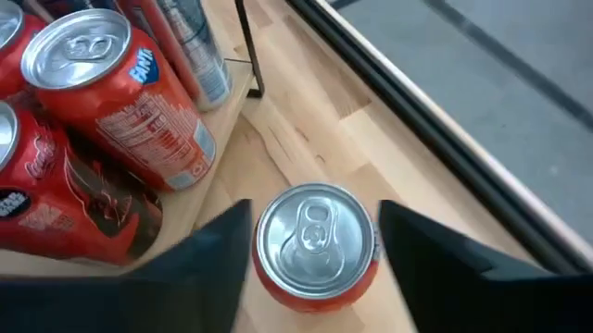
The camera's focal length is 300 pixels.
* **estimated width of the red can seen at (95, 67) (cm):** 5.8
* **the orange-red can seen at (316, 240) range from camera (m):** 0.140
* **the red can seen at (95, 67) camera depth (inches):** 5.6
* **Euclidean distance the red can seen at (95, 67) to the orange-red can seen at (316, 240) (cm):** 13.2
